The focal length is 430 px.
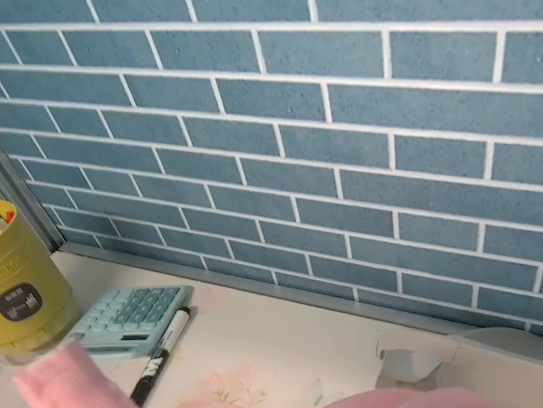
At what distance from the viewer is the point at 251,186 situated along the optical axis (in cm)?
54.6

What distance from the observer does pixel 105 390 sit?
0.111 meters

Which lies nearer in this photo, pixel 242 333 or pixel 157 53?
pixel 157 53

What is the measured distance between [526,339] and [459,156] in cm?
22.3

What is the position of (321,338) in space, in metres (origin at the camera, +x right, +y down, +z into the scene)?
(0.063, 0.154, 0.513)

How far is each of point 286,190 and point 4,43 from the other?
376mm

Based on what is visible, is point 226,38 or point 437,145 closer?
point 437,145

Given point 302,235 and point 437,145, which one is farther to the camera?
point 302,235

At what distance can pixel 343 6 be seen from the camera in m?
0.382

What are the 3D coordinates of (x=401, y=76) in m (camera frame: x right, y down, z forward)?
(0.116, -0.101, 0.383)

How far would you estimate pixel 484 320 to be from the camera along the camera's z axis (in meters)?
0.472

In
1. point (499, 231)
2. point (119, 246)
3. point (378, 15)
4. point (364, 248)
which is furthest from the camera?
point (119, 246)

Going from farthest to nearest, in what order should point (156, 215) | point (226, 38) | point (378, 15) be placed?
point (156, 215), point (226, 38), point (378, 15)

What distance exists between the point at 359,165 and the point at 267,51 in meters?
0.130

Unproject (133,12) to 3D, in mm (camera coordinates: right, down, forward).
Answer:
(-126, -168, 497)

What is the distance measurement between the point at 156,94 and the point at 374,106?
25.7 cm

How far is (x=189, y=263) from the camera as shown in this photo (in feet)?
2.295

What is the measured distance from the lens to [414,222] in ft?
1.481

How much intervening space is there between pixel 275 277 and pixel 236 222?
91 millimetres

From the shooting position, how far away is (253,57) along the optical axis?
451 millimetres

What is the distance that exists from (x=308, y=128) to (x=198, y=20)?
0.441 ft

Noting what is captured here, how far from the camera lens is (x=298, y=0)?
0.399 metres

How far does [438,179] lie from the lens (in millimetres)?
411
